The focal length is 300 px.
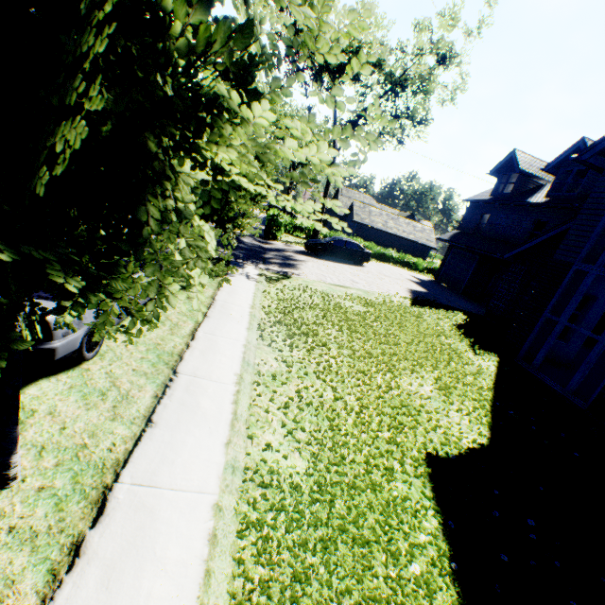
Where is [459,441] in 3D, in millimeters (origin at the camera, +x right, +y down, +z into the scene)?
(3171, 2809, 6094)

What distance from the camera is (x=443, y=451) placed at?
5.77 meters

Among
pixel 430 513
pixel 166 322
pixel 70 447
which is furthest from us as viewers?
pixel 166 322

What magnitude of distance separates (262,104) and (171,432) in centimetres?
452

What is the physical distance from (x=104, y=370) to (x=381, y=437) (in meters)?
5.07

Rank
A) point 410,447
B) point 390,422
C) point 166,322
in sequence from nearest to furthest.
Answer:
point 410,447, point 390,422, point 166,322

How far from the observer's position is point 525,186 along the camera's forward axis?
21016mm

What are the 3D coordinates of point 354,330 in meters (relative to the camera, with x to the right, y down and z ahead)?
(1.78, 0.94, 10.24)

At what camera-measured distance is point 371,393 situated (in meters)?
7.04

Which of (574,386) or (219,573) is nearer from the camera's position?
(219,573)

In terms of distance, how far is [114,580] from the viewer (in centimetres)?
271

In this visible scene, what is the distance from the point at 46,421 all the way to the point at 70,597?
215 cm

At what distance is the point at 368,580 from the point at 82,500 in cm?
321

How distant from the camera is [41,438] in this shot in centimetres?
368

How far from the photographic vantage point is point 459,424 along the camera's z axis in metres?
6.56

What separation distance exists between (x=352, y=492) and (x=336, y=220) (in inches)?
167

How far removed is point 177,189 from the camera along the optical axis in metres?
1.68

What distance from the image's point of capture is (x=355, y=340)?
31.2ft

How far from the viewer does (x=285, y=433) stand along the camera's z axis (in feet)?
17.0

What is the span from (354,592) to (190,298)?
24.7 feet

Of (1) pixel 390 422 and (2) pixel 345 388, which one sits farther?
(2) pixel 345 388

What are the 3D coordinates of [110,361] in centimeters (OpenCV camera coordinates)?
(-338, 104, 531)

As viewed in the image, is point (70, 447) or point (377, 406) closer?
point (70, 447)
